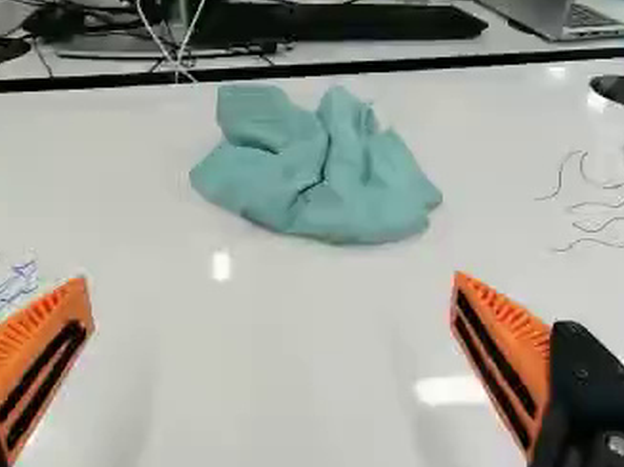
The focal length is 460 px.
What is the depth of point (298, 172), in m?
0.39
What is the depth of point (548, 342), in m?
0.13
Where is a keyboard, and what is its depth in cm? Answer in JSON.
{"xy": [228, 23], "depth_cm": 65.7}
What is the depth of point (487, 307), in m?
0.15
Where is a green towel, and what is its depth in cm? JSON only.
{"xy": [325, 176], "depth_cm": 38.9}
